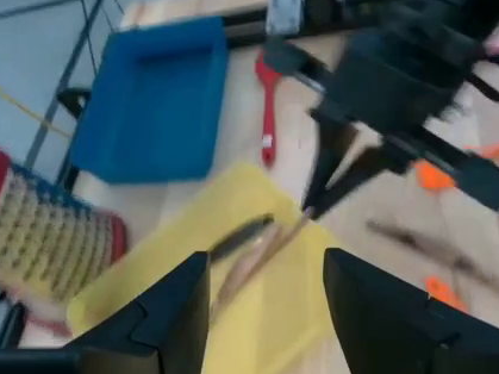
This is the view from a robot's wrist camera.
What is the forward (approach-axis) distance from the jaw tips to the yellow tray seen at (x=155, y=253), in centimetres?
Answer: 29.0 centimetres.
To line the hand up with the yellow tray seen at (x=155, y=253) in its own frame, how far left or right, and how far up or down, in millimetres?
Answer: 93 millimetres left and 154 millimetres down.
